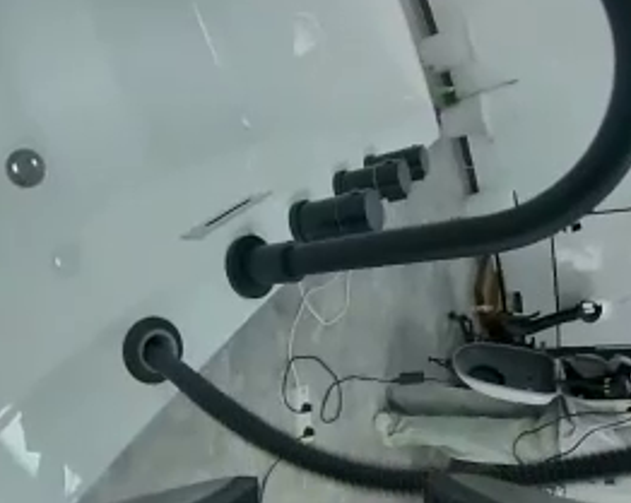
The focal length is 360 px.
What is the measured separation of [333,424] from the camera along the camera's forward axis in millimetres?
1303

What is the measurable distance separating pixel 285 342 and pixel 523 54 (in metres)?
3.74

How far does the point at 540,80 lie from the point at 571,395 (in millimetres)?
3348

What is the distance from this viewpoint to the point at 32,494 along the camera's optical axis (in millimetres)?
153

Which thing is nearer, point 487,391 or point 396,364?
point 487,391

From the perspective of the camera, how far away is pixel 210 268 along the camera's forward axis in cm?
29.2

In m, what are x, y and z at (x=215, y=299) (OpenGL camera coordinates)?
(-0.082, -0.038, -0.290)

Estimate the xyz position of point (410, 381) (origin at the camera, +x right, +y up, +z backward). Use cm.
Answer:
(46.6, -63.5, -166.7)

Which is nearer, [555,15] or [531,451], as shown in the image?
[531,451]

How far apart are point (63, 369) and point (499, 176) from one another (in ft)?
14.18

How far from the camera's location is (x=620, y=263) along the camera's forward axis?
220.8cm

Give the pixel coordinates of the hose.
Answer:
[552, 472]

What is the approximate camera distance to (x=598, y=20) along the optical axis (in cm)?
265.1

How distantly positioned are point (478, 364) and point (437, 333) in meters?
1.02

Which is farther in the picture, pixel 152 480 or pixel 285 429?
pixel 285 429

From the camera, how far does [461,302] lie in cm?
305.7

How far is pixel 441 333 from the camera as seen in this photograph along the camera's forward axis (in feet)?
8.24

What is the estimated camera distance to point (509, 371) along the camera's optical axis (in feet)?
4.37
